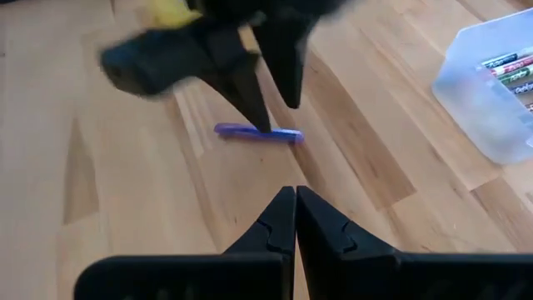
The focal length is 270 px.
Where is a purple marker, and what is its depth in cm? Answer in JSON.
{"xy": [228, 129], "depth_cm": 27.7}
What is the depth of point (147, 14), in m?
0.362
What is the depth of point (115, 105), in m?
0.292
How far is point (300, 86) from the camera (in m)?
0.219
